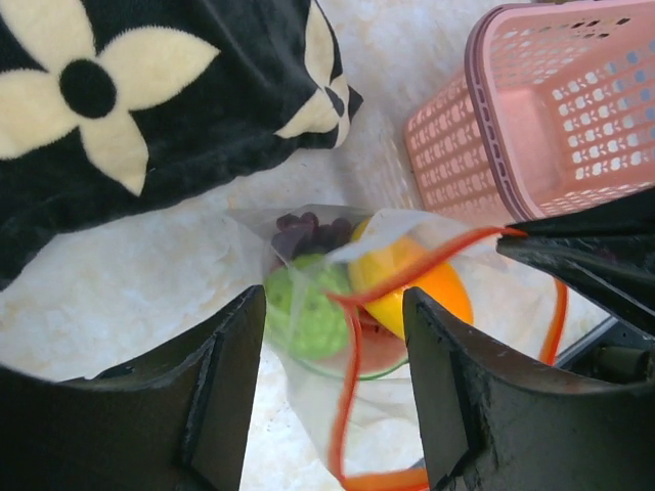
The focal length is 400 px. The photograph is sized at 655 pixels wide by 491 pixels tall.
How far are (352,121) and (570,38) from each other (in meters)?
0.245

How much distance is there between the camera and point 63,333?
356 millimetres

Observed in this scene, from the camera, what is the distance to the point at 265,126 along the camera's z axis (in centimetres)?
33.6

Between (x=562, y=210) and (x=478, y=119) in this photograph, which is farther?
(x=562, y=210)

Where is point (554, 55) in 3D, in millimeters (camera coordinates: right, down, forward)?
(256, -220, 456)

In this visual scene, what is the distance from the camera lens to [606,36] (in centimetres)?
44.1

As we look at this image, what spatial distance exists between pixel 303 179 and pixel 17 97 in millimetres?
261

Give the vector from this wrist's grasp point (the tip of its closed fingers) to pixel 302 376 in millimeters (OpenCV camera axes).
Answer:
(-33, 117, 268)

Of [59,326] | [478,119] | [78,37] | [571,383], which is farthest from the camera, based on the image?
[59,326]

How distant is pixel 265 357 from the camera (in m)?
0.411

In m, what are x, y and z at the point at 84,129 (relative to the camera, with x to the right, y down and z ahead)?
(-0.157, -0.074, 0.251)

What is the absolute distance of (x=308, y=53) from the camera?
0.352 m

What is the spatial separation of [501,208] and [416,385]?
265mm

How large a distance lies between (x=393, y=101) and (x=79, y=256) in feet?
1.234

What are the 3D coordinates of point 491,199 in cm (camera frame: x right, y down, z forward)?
(14.3, -4.1, 35.7)

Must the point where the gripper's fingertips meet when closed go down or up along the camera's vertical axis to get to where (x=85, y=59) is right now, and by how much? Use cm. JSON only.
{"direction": "up", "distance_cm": 12.9}

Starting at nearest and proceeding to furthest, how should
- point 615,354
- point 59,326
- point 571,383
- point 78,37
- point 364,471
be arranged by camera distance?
point 571,383 → point 78,37 → point 59,326 → point 364,471 → point 615,354

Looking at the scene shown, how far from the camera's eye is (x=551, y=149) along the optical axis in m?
0.551

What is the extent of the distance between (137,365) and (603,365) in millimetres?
609

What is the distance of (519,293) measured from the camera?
0.519 m

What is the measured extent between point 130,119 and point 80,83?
3.5 cm

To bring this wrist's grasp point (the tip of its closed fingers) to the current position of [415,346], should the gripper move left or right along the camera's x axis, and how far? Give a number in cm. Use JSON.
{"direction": "right", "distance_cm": 2.6}

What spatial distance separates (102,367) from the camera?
36.4 cm

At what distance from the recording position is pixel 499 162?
312mm

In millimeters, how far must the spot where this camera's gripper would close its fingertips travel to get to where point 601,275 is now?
113

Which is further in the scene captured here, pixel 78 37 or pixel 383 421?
pixel 383 421

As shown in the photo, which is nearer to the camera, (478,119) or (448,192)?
(478,119)
